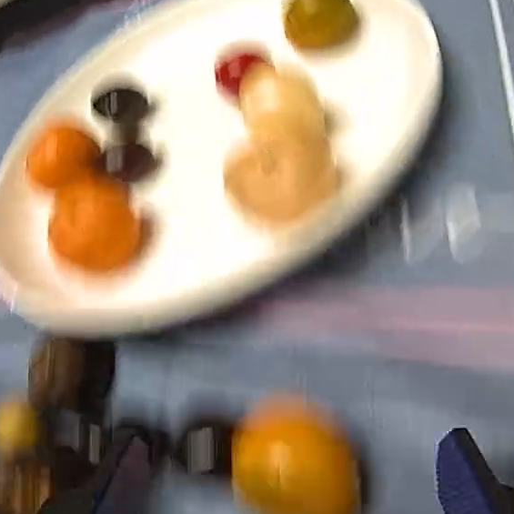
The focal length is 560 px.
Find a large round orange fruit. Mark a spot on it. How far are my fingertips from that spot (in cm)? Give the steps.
Where the fingertips would meet: at (301, 452), depth ≈ 12.9 cm
Large round orange fruit: at (297, 466), depth ≈ 15.4 cm
Ahead = object depth - fingertip depth = 15.4 - 12.9 = 2.5 cm
Right of the fingertips ≈ -0.1 cm
Down from the fingertips ≈ 1.1 cm
Total distance = sqrt(ahead^2 + right^2 + down^2) = sqrt(2.5^2 + (-0.1)^2 + 1.1^2) = 2.7 cm
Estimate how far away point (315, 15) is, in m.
0.270
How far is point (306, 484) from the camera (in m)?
0.152
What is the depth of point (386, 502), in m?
0.162
